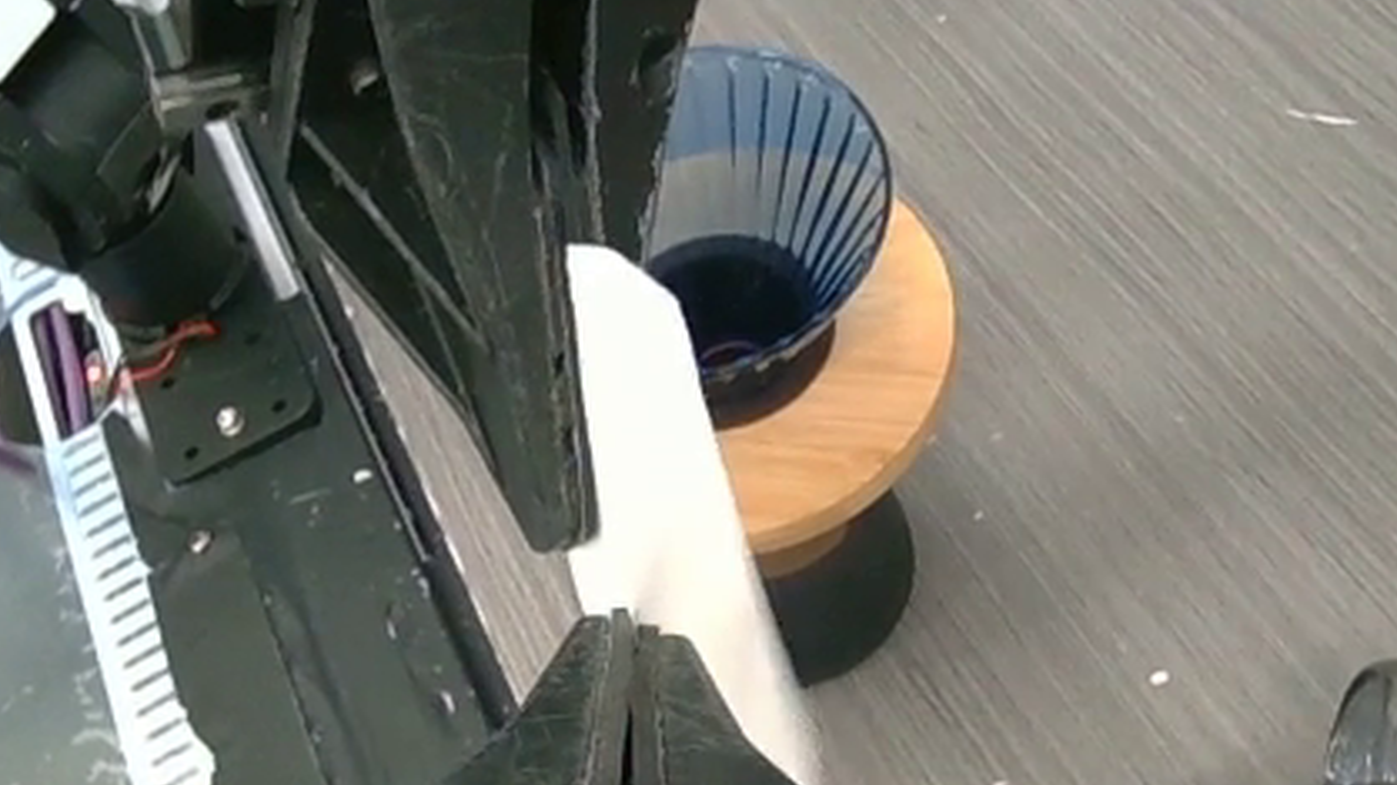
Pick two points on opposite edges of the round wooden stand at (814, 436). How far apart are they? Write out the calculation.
True size ≈ 4.2 cm
Edge pixels: (741, 423), (912, 454)
Apparent size = √((912 − 741)² + (454 − 423)²) = 174 px
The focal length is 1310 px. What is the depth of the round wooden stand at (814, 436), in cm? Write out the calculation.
Depth = focal length × true size ÷ apparent size = 1310 × 4.2 ÷ 174 = 31.6 cm
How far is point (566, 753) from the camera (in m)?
0.10
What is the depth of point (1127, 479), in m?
0.45
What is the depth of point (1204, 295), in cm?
47.3
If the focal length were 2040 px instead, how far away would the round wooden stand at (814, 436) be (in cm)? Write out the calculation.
Depth = focal length × true size ÷ apparent size = 2040 × 4.2 ÷ 174 = 49.2 cm
